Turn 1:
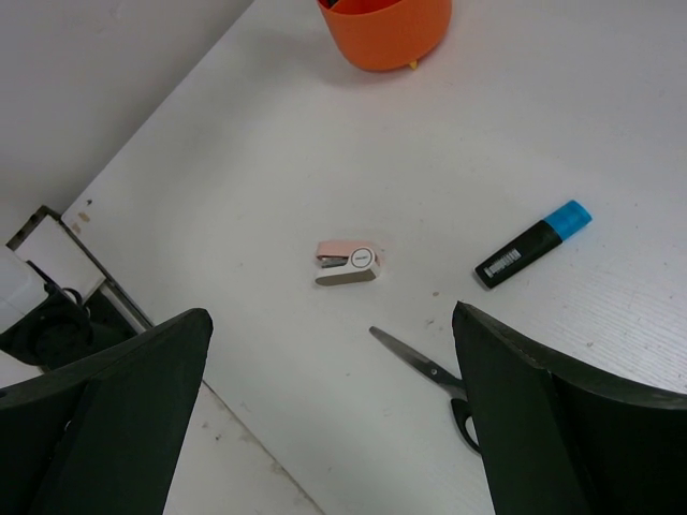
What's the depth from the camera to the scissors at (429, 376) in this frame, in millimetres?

361 mm

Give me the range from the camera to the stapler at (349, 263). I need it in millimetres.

403 mm

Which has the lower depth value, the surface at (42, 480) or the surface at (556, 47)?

The surface at (42, 480)

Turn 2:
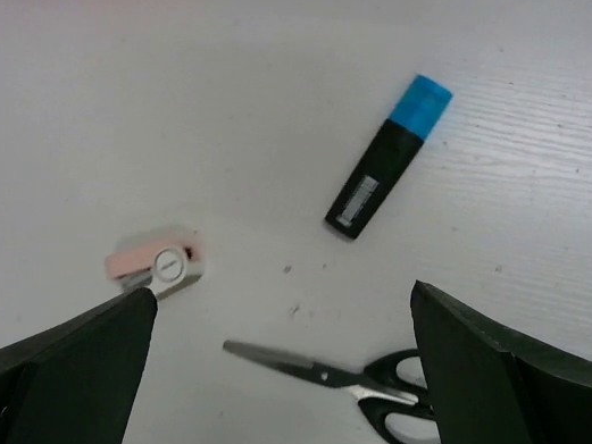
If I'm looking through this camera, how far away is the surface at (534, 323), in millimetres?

257 mm

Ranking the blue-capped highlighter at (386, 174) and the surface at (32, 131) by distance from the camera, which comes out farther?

The surface at (32, 131)

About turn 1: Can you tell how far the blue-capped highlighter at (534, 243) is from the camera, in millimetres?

364 mm

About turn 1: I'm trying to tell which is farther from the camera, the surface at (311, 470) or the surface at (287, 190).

The surface at (287, 190)

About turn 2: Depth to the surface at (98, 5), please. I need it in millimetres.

339 mm

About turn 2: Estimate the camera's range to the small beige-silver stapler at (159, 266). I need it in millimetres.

287 mm

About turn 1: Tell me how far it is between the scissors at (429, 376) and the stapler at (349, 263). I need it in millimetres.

125 mm

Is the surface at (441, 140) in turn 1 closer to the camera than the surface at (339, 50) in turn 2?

No

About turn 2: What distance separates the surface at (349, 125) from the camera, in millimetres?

289 mm

